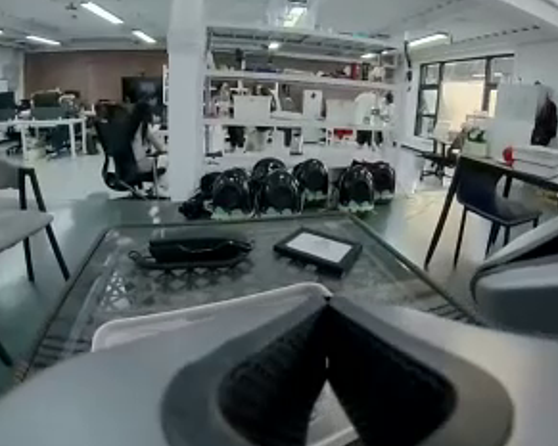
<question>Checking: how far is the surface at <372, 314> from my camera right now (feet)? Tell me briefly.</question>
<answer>0.3 feet or so.</answer>
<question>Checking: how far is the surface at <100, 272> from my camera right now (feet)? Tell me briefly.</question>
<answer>1.7 feet or so.</answer>
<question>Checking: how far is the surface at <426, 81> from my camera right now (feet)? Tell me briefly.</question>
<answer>17.7 feet or so.</answer>
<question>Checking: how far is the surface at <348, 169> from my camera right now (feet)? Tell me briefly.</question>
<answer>7.5 feet or so.</answer>
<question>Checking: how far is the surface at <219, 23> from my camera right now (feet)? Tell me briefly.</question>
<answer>6.7 feet or so.</answer>
